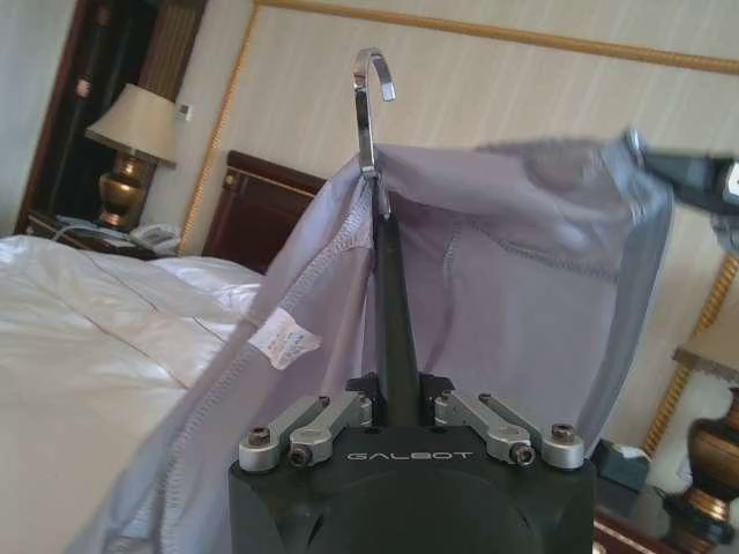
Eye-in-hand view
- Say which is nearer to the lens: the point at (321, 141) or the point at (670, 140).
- The point at (670, 140).
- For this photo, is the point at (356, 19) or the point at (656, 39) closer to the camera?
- The point at (656, 39).
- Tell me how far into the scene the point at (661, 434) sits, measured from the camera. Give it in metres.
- Approx. 1.53 meters.
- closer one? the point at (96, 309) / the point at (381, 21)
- The point at (96, 309).
